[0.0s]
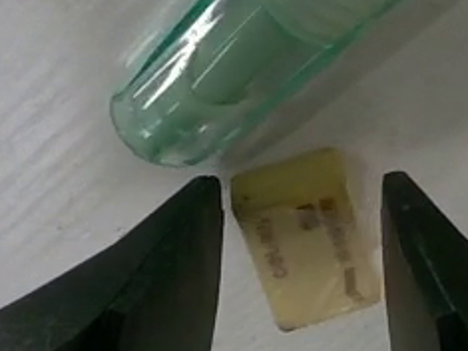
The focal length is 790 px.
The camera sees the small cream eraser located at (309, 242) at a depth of 15.3 cm.
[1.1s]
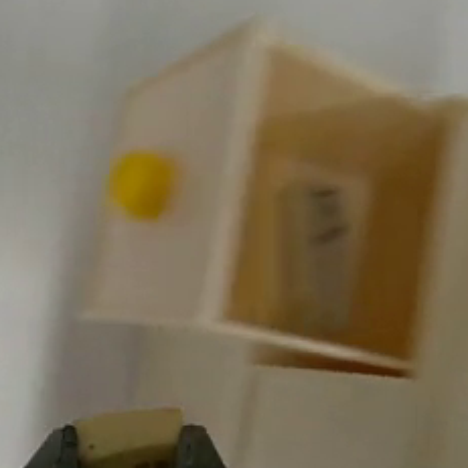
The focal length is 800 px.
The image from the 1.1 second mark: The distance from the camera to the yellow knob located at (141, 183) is 21.0 cm.
